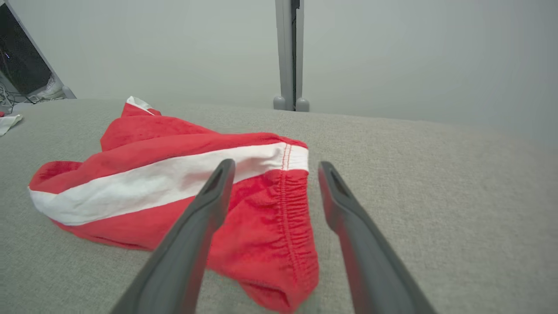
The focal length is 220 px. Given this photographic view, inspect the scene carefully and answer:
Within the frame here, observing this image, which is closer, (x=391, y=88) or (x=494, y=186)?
(x=494, y=186)

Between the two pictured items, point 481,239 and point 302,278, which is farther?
point 481,239

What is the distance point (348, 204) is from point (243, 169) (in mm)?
88

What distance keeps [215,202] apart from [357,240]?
2.02 inches

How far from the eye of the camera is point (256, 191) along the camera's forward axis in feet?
0.482

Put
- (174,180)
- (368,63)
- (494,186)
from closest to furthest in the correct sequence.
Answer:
(174,180), (494,186), (368,63)

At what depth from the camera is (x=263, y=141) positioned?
0.154 meters

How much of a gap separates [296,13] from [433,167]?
0.447 m

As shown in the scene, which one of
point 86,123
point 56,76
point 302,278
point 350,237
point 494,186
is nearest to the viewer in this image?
point 350,237

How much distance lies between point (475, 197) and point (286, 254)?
205 mm

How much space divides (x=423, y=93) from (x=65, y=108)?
2.671ft

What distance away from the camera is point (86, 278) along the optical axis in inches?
6.35

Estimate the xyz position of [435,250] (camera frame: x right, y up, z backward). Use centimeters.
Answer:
(12.5, -7.6, -16.5)

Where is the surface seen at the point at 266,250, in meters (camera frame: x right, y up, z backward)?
(-0.007, -0.054, -0.119)

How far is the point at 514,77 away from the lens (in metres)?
0.437

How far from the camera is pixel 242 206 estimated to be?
0.471 ft

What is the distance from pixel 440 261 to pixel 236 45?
60.9cm

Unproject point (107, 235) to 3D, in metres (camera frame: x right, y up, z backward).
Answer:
(-0.138, -0.065, -0.167)

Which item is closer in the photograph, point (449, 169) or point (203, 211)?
point (203, 211)

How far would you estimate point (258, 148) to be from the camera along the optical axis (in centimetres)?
14.8

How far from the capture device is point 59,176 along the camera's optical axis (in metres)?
0.192

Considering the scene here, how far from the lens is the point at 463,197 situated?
0.656 feet

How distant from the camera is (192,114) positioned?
35.9 cm
